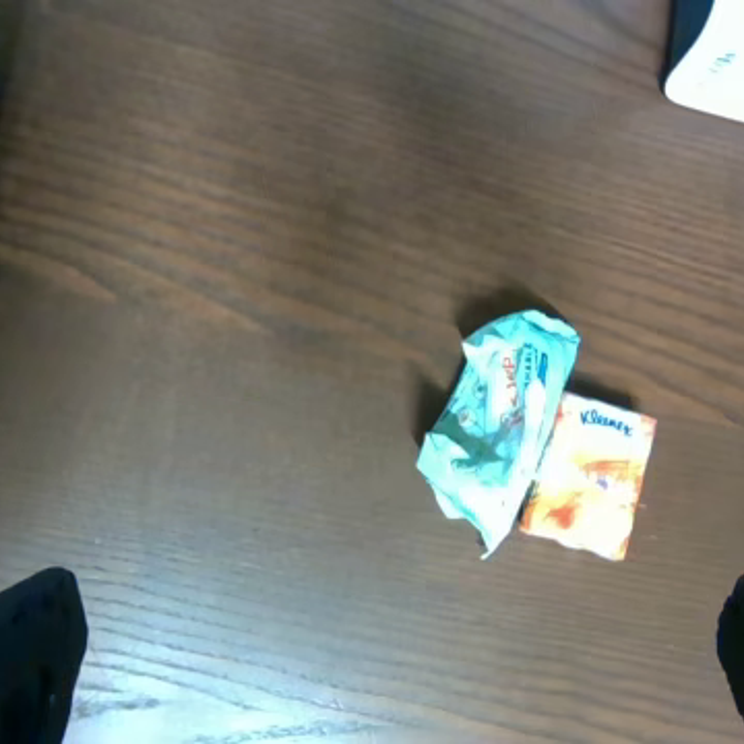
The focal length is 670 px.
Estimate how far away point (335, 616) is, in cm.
33.5
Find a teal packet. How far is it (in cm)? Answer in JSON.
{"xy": [486, 441], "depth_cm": 31.9}
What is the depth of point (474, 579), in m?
0.349
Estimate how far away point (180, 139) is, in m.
0.350
